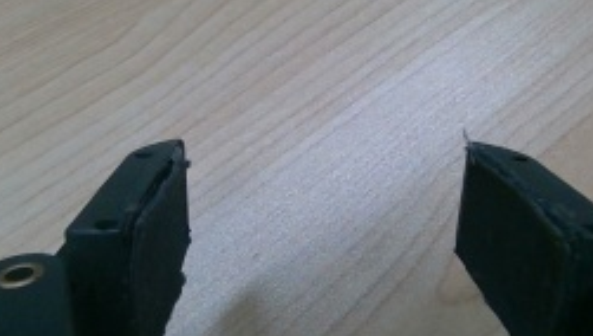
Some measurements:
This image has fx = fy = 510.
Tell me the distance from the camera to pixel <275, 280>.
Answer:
About 4.9 inches.
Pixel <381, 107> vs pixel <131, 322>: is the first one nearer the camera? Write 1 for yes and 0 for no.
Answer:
0
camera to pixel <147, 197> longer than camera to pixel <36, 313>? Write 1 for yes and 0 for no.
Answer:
1
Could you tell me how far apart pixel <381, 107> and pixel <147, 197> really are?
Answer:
About 3.3 inches.
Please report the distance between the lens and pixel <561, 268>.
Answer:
About 2.8 inches.
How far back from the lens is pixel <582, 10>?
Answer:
About 6.2 inches.
